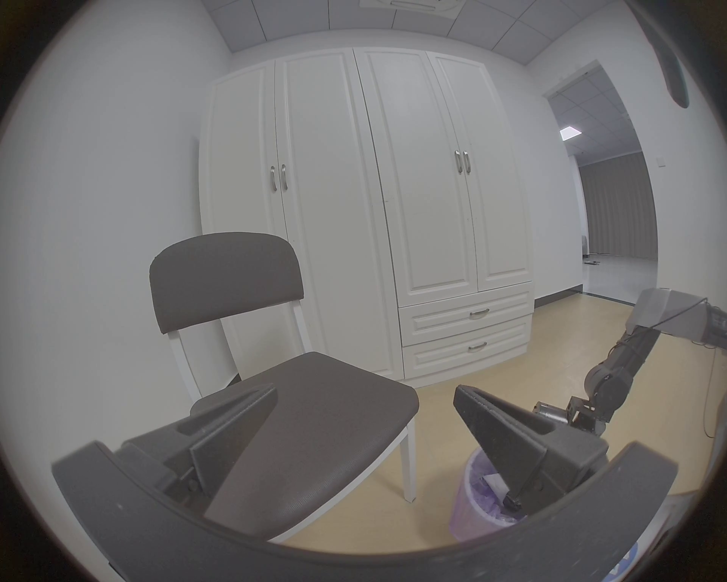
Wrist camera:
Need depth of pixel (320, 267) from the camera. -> 768 mm
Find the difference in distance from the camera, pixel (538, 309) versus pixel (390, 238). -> 698 mm
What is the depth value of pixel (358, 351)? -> 847 mm
